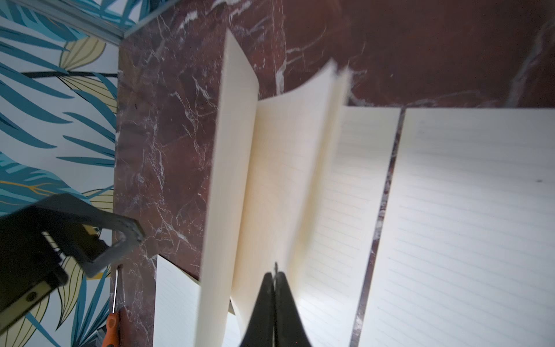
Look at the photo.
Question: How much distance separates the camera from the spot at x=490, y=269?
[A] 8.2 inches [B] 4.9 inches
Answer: B

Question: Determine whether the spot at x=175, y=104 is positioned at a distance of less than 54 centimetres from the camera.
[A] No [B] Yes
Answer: B

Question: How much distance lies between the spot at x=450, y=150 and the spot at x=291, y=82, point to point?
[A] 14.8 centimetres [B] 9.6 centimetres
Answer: A

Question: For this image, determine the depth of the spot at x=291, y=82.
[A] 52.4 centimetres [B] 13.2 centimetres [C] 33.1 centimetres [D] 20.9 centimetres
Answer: D

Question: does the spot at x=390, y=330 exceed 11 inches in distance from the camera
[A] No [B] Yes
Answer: A

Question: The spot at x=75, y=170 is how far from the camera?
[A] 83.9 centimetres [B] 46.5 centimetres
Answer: B

